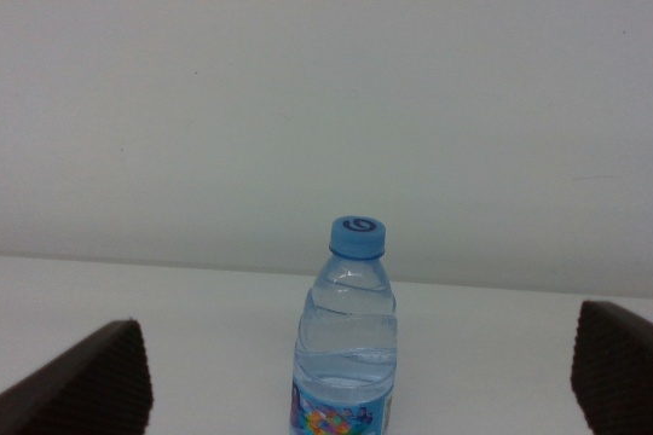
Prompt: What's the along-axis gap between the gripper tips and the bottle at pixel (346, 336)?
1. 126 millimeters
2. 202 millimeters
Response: 2

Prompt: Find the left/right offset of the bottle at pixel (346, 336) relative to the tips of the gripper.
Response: 3 millimeters left

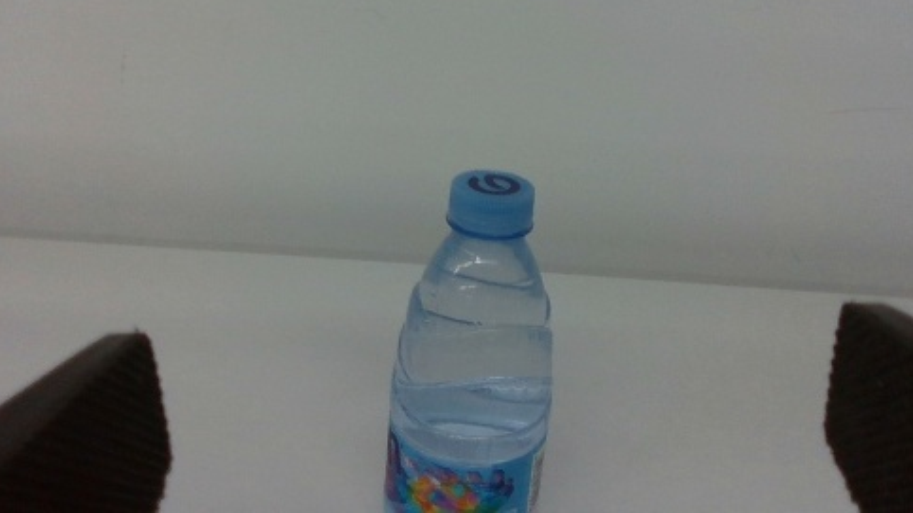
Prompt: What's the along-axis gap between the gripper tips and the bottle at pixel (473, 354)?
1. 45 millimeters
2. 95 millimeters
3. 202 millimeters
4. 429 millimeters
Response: 3

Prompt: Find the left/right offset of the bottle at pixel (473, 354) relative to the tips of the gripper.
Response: 3 millimeters left

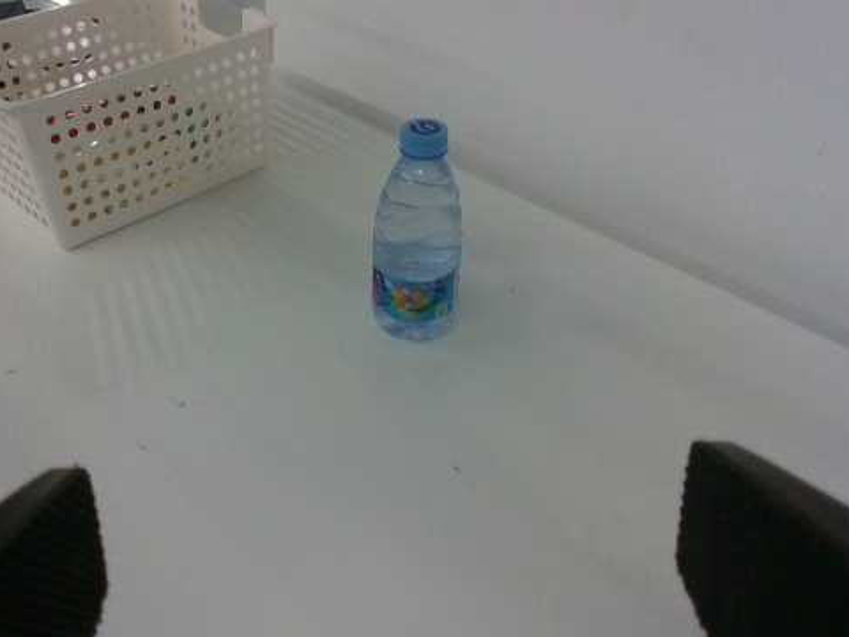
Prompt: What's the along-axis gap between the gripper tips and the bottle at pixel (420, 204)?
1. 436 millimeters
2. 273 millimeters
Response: 1

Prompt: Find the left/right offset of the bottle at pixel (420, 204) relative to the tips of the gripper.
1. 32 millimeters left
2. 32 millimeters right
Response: 2

